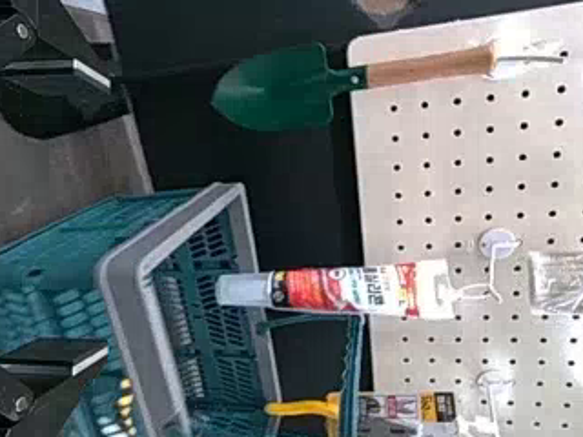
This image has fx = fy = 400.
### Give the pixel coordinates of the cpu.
not in the image

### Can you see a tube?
yes

